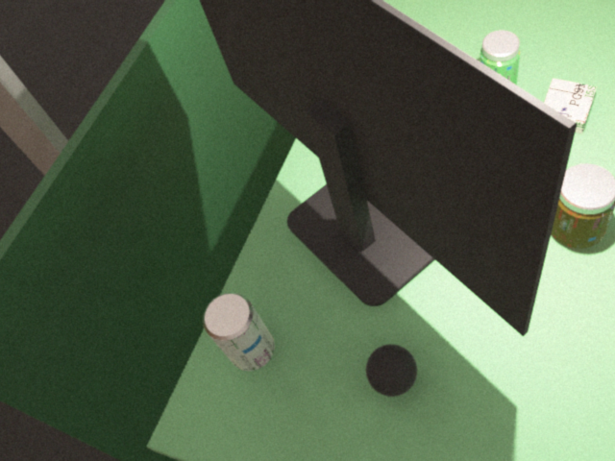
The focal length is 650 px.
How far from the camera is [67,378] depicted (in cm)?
110.7

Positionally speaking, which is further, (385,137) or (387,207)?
(387,207)

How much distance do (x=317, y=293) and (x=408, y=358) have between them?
191mm

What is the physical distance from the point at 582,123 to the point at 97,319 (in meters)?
0.868

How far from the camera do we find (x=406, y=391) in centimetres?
82.3

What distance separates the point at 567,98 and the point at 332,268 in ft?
1.530

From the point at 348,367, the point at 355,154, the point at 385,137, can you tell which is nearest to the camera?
the point at 385,137

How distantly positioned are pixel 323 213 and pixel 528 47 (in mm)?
482

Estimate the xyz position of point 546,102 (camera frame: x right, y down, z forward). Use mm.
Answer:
(383, -206, 1020)

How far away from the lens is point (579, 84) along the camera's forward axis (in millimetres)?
1025

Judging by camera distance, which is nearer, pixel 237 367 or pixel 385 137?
pixel 385 137

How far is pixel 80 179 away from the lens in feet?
3.372

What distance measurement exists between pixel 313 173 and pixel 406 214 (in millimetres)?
309

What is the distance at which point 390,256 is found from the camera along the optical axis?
37.37 inches

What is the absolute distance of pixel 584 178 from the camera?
0.846m

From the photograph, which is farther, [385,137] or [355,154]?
[355,154]

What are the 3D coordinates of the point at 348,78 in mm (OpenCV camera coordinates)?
(43, -158, 672)

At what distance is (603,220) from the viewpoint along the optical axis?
0.845 m

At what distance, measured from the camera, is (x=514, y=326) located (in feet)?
2.428

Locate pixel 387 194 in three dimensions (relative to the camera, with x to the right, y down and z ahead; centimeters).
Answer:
(10.0, -4.5, 80.1)

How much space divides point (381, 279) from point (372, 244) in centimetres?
6.2

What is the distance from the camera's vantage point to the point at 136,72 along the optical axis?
3.593ft

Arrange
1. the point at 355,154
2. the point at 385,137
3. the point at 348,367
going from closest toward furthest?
the point at 385,137 → the point at 355,154 → the point at 348,367
